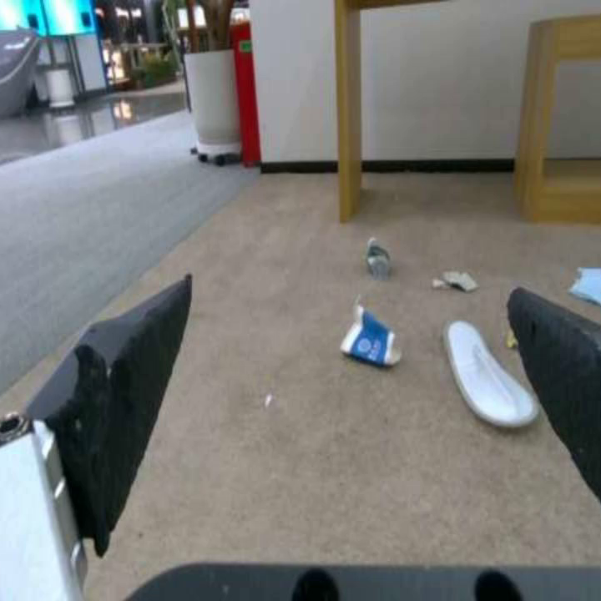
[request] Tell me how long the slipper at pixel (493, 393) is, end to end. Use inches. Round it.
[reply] 9
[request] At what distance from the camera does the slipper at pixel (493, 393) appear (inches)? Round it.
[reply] 28
